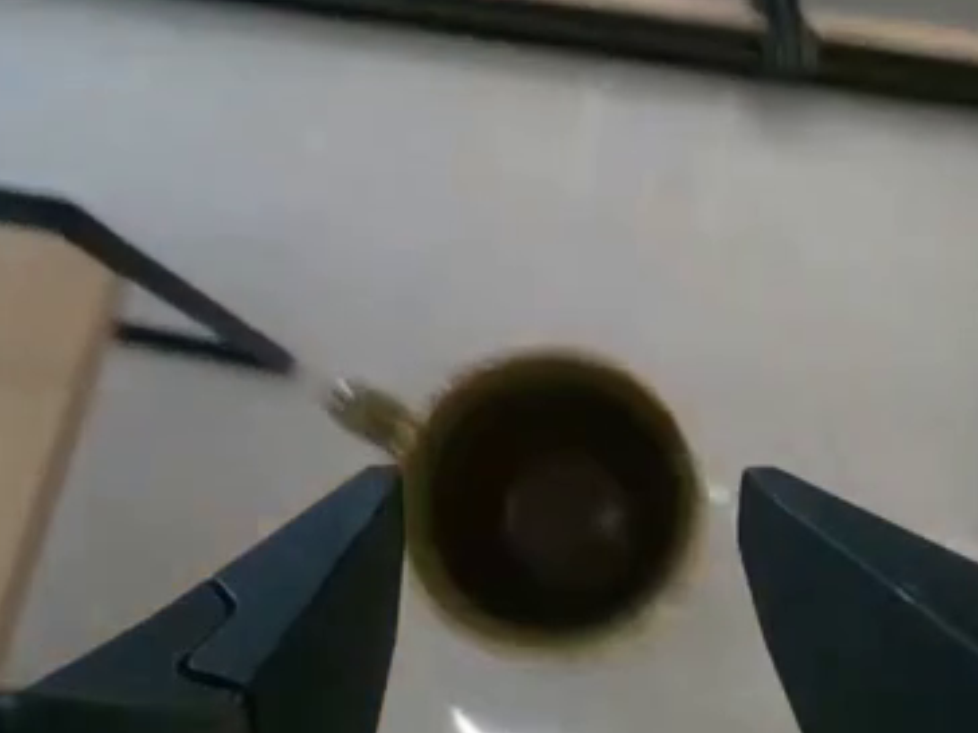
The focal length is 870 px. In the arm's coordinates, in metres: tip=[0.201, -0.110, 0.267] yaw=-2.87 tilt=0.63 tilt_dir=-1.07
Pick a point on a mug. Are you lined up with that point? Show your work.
Mug: pixel (544, 455)
Going straight down, the gripper lands at: (647, 563)
Gap right in the picture ≈ -0.041 m
Gap up in the picture ≈ 0.044 m
Picture right, in the arm's axes = (cos(yaw), sin(yaw)) = (cos(-2.87), sin(-2.87)) = (-0.963, -0.268)
Picture up, in the arm's axes = (-sin(yaw), cos(yaw)) = (0.268, -0.963)
Move = gap right × picture right + gap up × picture up = -0.041 × (-0.963, -0.268) + 0.044 × (0.268, -0.963) = (0.051, -0.031) m
Target = tip + move = (0.201, -0.110) + (0.051, -0.031) = (0.252, -0.141) m
Distance to move = √(0.051² + (-0.031)²) = 0.060 m
Lined up (within 0.02 m)? 0.060 ≥ 0.02, so no
